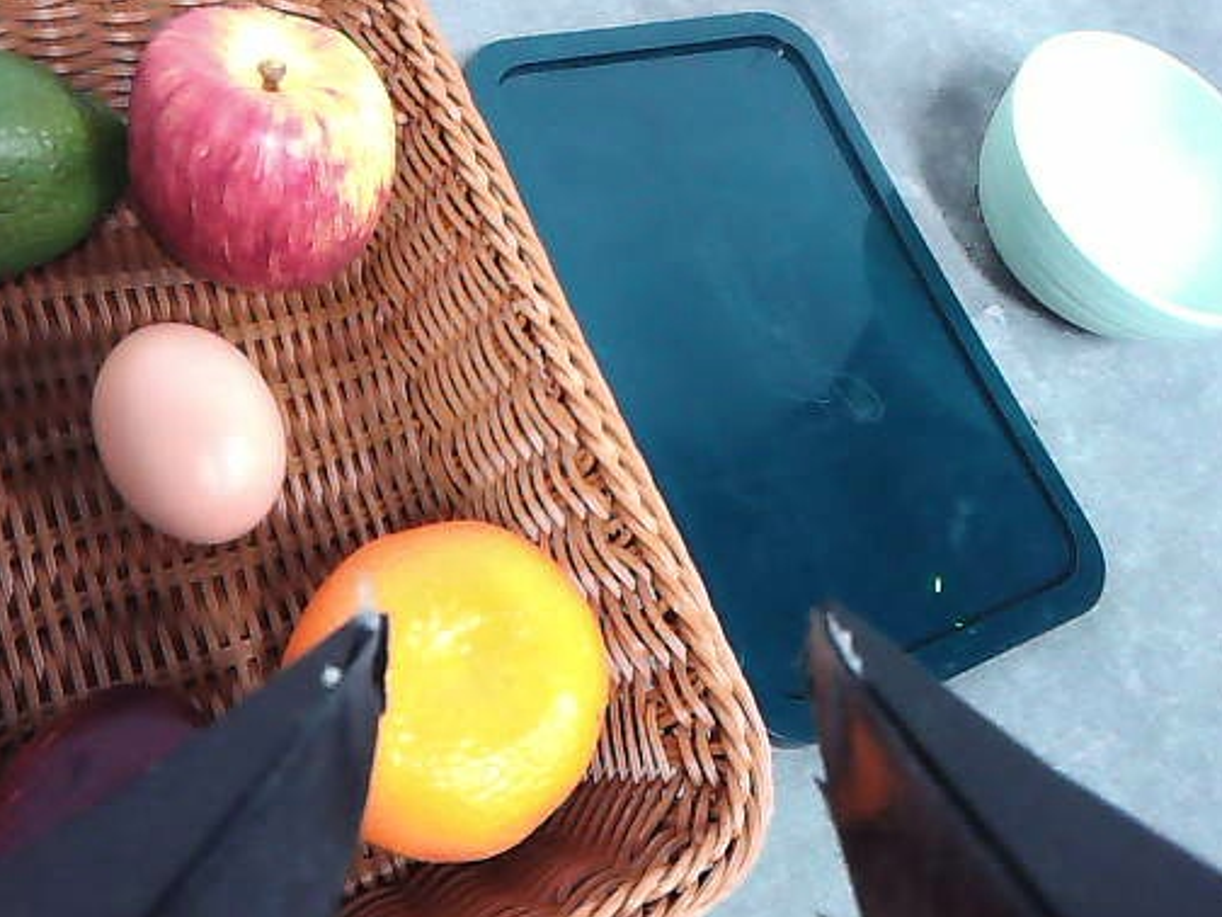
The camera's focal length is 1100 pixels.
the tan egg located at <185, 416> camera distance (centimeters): 27.2
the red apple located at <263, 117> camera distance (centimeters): 28.1
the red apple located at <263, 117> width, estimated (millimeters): 68
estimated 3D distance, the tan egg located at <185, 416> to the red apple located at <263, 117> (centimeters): 7.8
